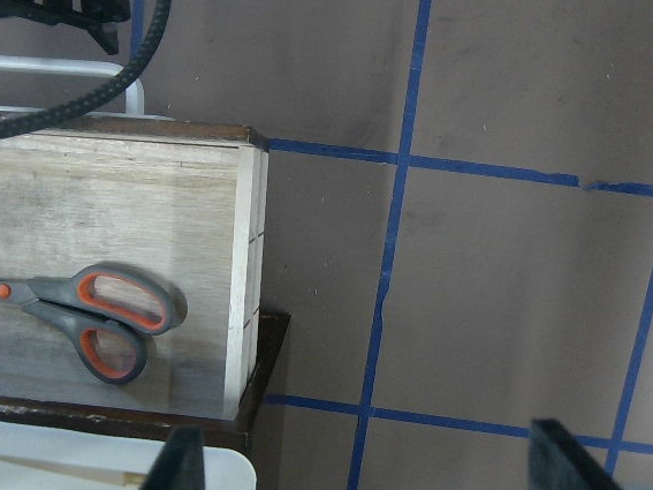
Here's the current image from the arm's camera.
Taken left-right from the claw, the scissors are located 16.0 cm to the left.
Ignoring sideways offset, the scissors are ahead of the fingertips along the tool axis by 20.5 cm.
